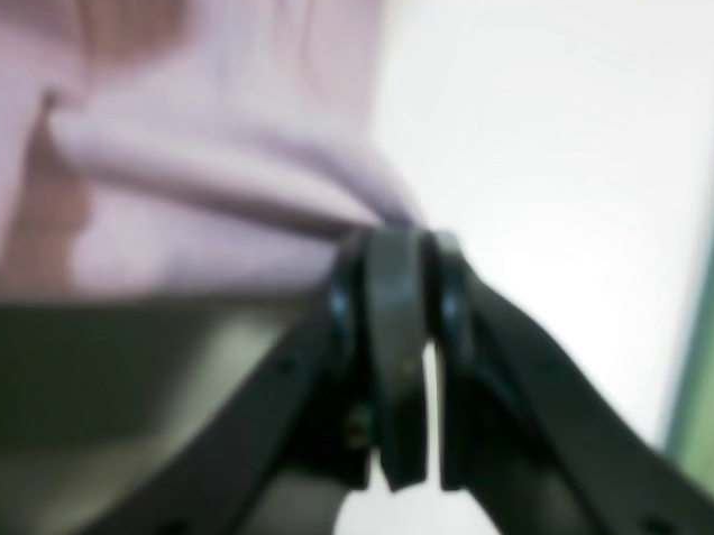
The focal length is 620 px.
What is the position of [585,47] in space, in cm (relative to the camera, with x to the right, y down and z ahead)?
(7.1, -6.8, 19.0)

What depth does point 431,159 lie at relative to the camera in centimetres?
18.2

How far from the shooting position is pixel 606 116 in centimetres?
19.2

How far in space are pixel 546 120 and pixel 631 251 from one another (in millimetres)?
51

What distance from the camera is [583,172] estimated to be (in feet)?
0.63

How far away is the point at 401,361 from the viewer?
92 millimetres

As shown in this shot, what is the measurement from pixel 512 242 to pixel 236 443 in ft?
0.44

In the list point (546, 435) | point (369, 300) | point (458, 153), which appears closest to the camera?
point (546, 435)

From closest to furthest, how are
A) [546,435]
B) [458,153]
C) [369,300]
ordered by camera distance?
1. [546,435]
2. [369,300]
3. [458,153]

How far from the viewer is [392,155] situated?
18.0 centimetres

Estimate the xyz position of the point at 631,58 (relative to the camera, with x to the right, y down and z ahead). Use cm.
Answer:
(8.7, -6.6, 19.3)

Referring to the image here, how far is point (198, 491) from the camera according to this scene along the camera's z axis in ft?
0.21

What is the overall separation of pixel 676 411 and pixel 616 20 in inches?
5.09

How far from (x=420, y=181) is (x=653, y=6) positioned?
96 mm

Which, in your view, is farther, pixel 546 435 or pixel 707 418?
pixel 707 418

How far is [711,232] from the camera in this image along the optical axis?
0.20 meters

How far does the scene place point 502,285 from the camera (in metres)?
0.19

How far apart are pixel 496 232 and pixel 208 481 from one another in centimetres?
13.9

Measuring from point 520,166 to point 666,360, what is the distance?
0.08 meters

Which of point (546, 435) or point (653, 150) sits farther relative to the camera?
point (653, 150)

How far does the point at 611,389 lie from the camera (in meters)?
0.19

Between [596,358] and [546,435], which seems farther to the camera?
[596,358]

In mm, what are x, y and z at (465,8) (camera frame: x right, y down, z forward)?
(32, -75, 183)
